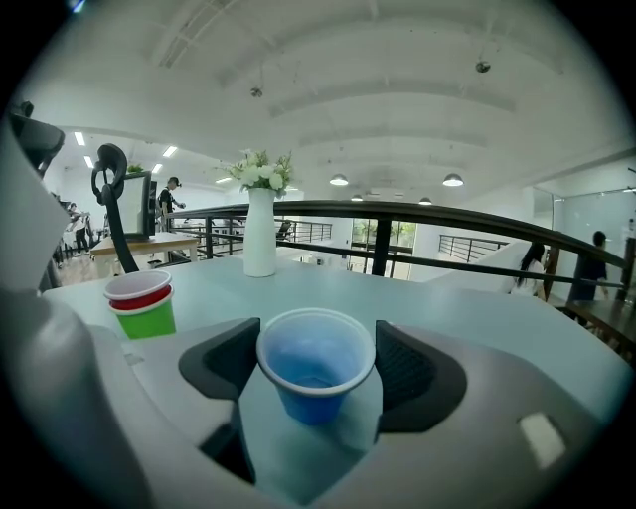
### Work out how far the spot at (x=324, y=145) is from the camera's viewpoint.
Its depth is about 401.9 cm.

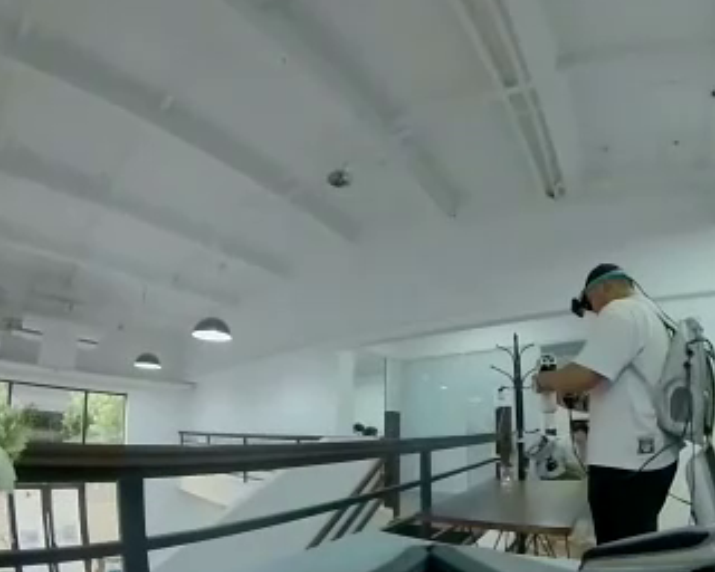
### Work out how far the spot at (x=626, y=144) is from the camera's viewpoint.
Its depth is about 247.9 cm.

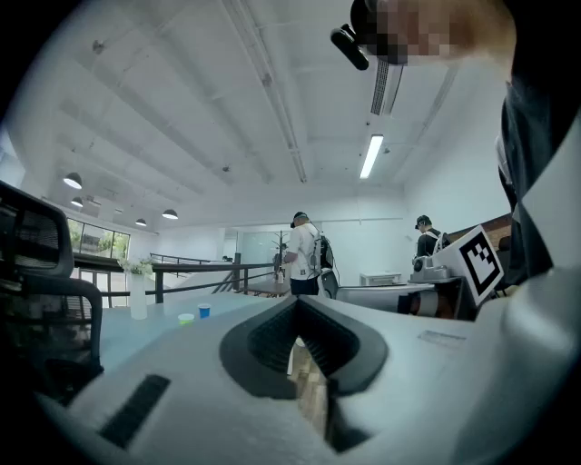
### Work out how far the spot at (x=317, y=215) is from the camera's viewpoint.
Its depth is about 373.8 cm.

